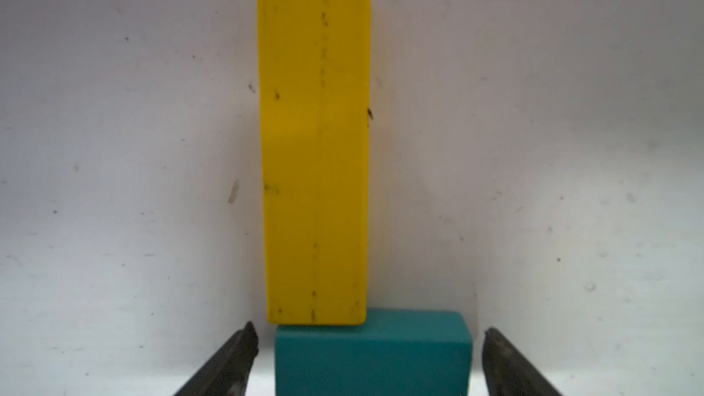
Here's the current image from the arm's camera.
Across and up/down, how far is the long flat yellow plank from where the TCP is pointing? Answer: Left 0.013 meters, then up 0.060 meters
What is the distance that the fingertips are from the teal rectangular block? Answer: Approximately 0.009 meters
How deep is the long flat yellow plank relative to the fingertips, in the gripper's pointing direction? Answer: Approximately 0.011 meters
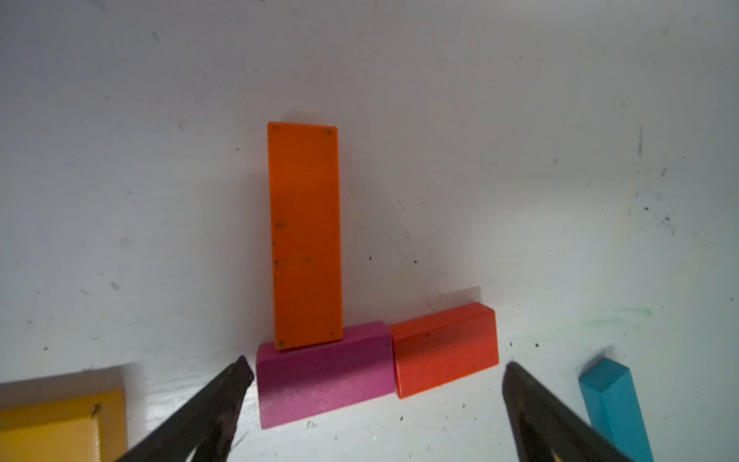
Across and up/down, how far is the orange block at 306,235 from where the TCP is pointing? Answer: Left 0.028 meters, then up 0.035 meters
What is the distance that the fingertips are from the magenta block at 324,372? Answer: Approximately 0.031 meters
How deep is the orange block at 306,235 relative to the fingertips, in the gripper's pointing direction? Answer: Approximately 0.036 meters
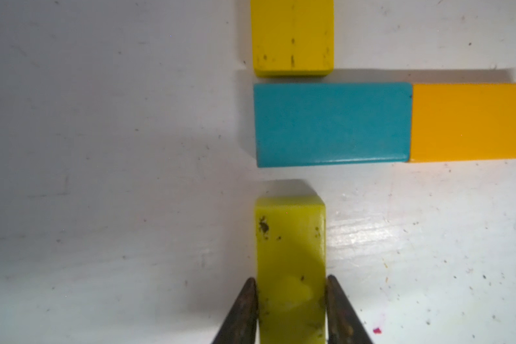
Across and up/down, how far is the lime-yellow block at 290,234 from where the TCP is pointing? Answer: Right 0.001 meters, then up 0.028 meters
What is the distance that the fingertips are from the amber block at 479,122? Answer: Approximately 0.100 meters
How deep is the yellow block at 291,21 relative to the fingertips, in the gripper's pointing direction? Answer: Approximately 0.027 meters
